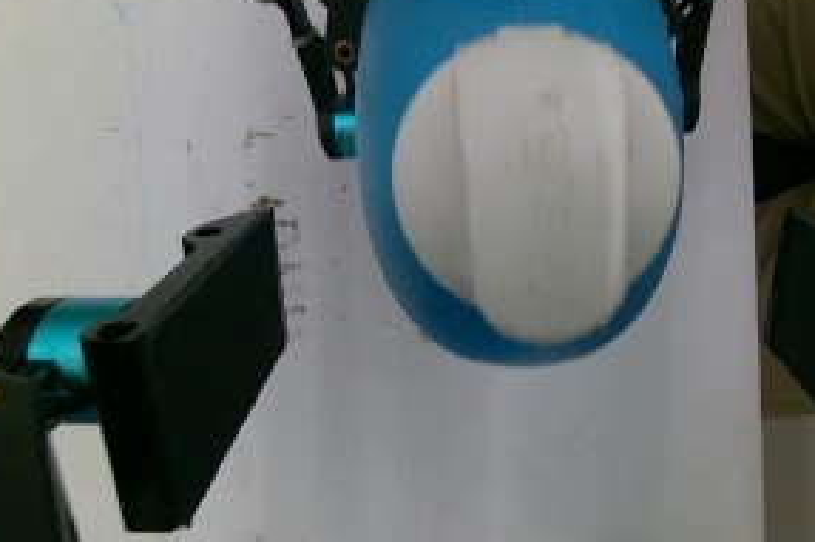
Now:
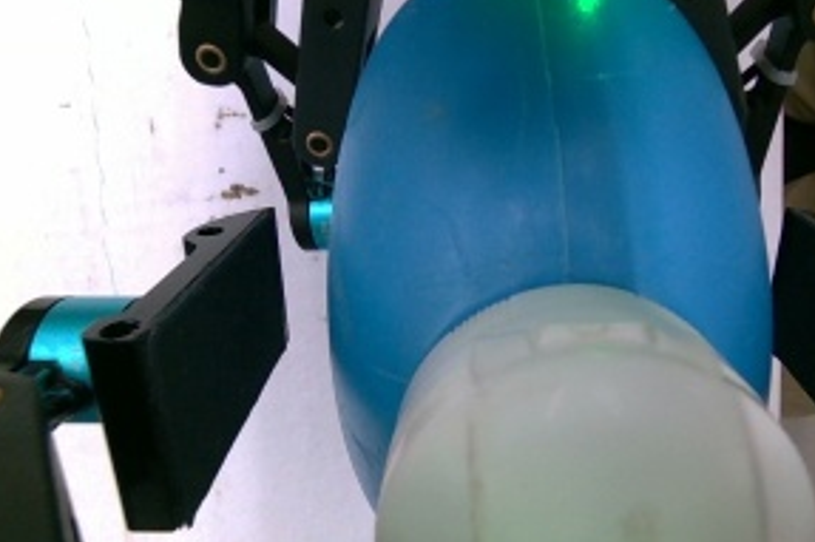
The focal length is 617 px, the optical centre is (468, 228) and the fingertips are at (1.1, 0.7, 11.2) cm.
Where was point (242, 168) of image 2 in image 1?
[270, 182]
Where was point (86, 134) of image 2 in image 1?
[131, 154]
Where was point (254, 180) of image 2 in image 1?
[280, 192]
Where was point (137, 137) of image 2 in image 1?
[176, 156]
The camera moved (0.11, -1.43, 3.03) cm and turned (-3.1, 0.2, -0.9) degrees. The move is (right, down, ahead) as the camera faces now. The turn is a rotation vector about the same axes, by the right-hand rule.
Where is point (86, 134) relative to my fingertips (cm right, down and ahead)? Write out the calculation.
Match in image 1: (131, 154)
Lens distortion: small
Corrected for the turn = (131, 154) rotated by (3.1, -0.2, 0.9) degrees = (127, 114)
Shift in x = 127 − 86 = 41 px
Pixels from centre = 127 − 468 = -341 px
Depth = (focal length × move right − pixels from centre × move ahead) / shift = (617 × 0.11 − (-341) × 3.03) / 41 = (67.87 − (-1033.23)) / 41 = 1101.1 / 41 = 26.9 cm
Right of the camera ≈ -16.9 cm
Down from the camera ≈ -4.1 cm
Offset = (right, down, depth) − fingertips = (-16.9, -4.1, 26.9) − (1.1, 0.7, 11.2) = (-18.0, -4.8, 15.7) cm
Between the fingers? no
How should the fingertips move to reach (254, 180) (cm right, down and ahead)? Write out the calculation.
Match in image 1: (280, 192)
Lens distortion: small
Corrected for the turn = (280, 192) rotated by (3.1, -0.2, 0.9) degrees = (278, 155)
Shift in y = 155 − 180 = -25 px
Pixels from centre = 155 − 228 = -73 px
Depth = (focal length × move down − pixels from centre × move ahead) / shift = (617 × (-1.43) − (-73) × 3.03) / (-25) = (-882.31 − (-221.19)) / (-25) = -661.12 / (-25) = 26.4 cm
Right of the camera = (x − centre x) × depth / focal length = (254 − 468) × 26.4 / 617 = -9.2 cm
Down from the camera = (y − centre y) × depth / focal length = (180 − 228) × 26.4 / 617 = -2.1 cm
Offset = (right, down, depth) − fingertips = (-9.2, -2.1, 26.4) − (1.1, 0.7, 11.2) = (-10.3, -2.8, 15.2) cm
Between the fingers? no
